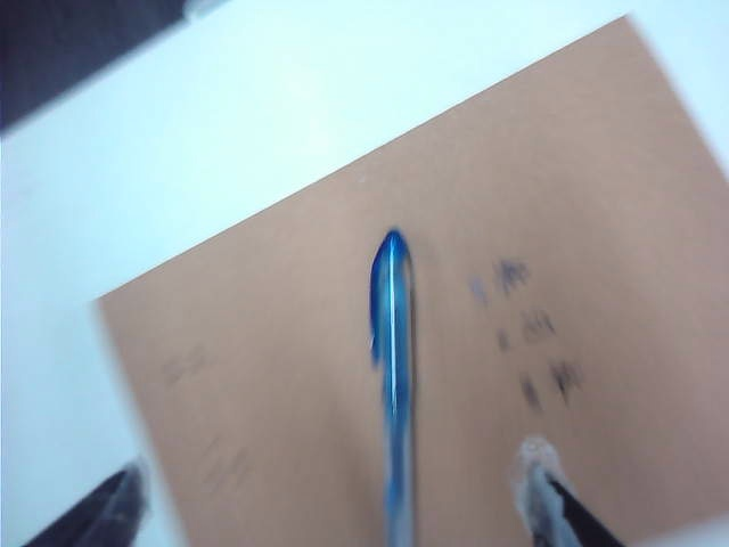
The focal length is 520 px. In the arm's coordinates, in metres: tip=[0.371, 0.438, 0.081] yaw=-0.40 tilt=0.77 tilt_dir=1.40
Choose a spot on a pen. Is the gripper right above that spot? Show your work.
Pen: at (392, 375)
Where the gripper would land: (411, 424)
Offset right in the image: about -0.006 m
Offset up in the image: about 0.018 m
Image right, in the arm's axes = (cos(yaw), sin(yaw)) = (cos(-0.40), sin(-0.40)) = (0.921, -0.389)
Image up, in the arm's axes = (-sin(yaw), cos(yaw)) = (0.389, 0.921)
Move = offset right * image right + offset up * image up = -0.006 * (0.921, -0.389) + 0.018 * (0.389, 0.921) = (0.001, 0.019) m
Target = tip + move = (0.371, 0.438) + (0.001, 0.019) = (0.372, 0.457) m
Distance to move = sqrt(0.001^2 + 0.019^2) = 0.019 m
Lined up (within 0.02 m)? 0.019 < 0.02, so yes
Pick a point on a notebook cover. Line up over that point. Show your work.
Notebook cover: at (262, 342)
Where the gripper would land: (411, 424)
Offset right in the image: about -0.065 m
Offset up in the image: about 0.031 m
Image right, in the arm's axes = (cos(yaw), sin(yaw)) = (cos(-0.40), sin(-0.40)) = (0.921, -0.389)
Image up, in the arm's axes = (-sin(yaw), cos(yaw)) = (0.389, 0.921)
Move = offset right * image right + offset up * image up = -0.065 * (0.921, -0.389) + 0.031 * (0.389, 0.921) = (-0.048, 0.054) m
Target = tip + move = (0.371, 0.438) + (-0.048, 0.054) = (0.323, 0.492) m
Distance to move = sqrt((-0.048)^2 + 0.054^2) = 0.072 m
Lined up before the move (within 0.02 m)? 0.072 >= 0.02, so no
